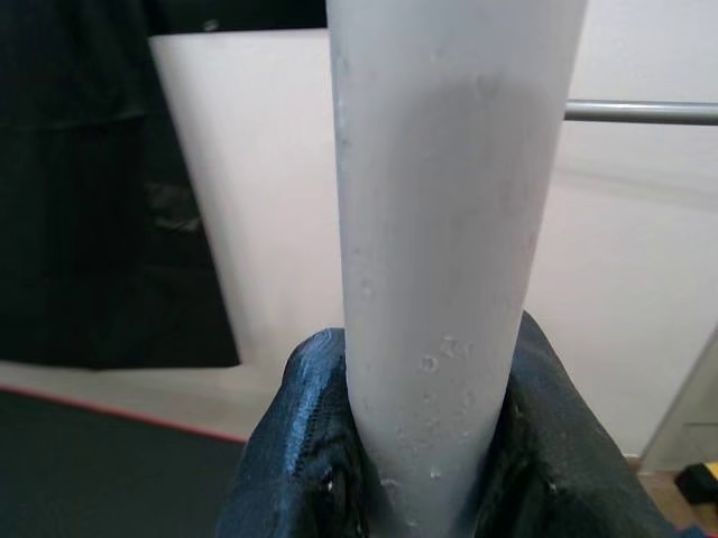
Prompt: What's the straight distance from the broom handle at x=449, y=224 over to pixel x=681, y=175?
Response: Approximately 52.2 cm.

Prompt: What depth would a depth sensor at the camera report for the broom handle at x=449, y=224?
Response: Approximately 5.6 cm.

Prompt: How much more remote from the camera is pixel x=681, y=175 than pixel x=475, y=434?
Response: Approximately 39.9 cm.

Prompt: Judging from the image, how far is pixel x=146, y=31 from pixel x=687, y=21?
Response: Approximately 46.4 cm.

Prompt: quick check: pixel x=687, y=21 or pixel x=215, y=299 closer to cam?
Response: Pixel x=687, y=21.

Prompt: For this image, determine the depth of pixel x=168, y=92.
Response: Approximately 42.7 cm.

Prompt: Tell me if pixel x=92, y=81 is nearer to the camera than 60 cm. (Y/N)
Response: Y.

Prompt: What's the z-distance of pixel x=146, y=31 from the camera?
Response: Approximately 39.2 cm.

